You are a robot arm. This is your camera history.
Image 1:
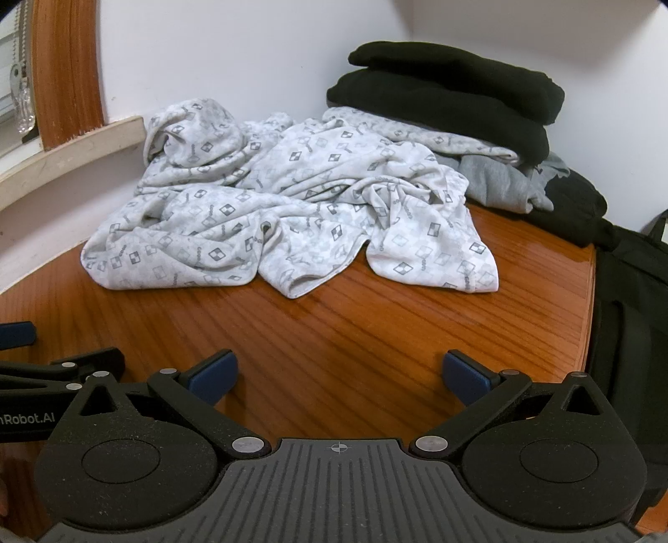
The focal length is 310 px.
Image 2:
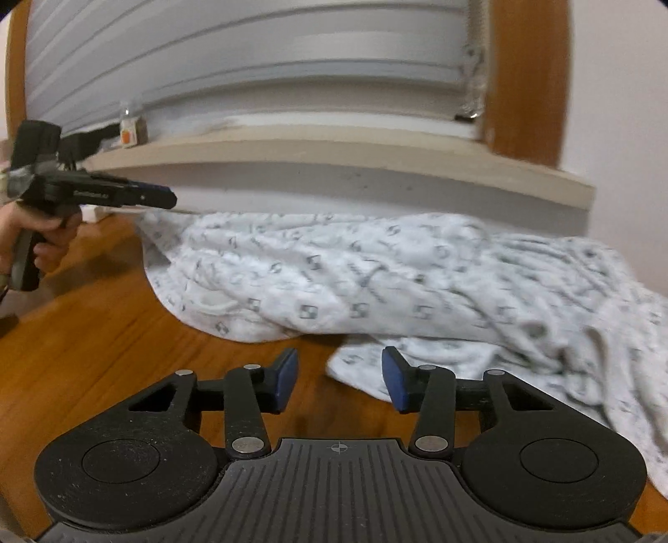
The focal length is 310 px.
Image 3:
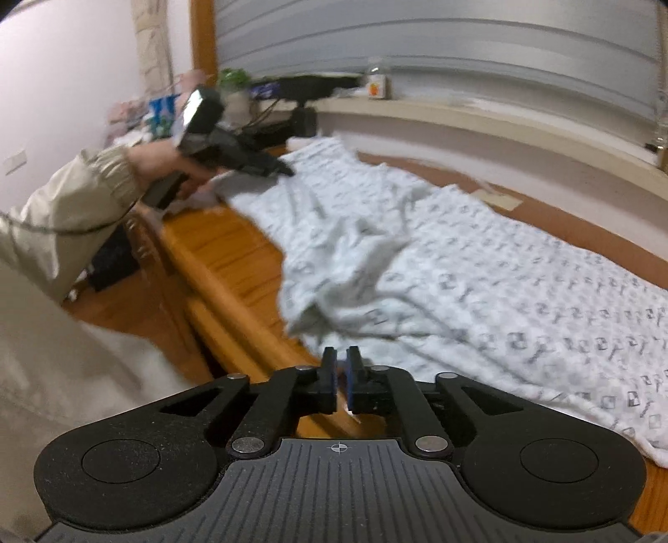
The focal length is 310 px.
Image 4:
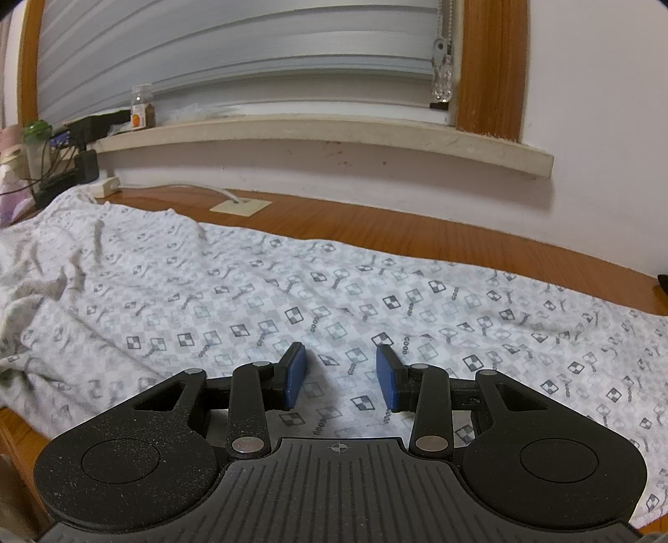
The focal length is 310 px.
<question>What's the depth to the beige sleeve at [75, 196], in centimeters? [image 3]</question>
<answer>28.5</answer>
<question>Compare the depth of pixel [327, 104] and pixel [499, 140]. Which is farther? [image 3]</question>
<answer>pixel [327, 104]</answer>
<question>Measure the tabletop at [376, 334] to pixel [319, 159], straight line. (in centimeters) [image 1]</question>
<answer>16.0</answer>
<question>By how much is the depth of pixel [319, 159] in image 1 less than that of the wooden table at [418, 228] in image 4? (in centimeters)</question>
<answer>9.3</answer>
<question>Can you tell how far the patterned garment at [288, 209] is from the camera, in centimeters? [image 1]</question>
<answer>24.3</answer>
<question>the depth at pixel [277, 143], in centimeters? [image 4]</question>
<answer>39.5</answer>
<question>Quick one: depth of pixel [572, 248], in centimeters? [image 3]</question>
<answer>26.6</answer>
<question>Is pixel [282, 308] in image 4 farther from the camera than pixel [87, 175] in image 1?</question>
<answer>Nope.</answer>
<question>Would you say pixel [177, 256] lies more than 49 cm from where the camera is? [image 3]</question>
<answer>Nope.</answer>
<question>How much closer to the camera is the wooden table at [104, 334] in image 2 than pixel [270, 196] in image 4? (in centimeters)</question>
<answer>22.3</answer>
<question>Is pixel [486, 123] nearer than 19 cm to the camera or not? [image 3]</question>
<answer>Nope.</answer>
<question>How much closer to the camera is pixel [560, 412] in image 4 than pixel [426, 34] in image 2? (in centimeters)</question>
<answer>22.0</answer>
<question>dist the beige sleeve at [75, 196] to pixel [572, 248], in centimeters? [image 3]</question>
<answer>59.0</answer>
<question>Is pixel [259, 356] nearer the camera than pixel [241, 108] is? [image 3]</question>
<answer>Yep.</answer>
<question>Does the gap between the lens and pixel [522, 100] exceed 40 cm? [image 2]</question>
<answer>Nope.</answer>
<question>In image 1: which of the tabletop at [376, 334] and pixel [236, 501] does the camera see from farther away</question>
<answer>tabletop at [376, 334]</answer>
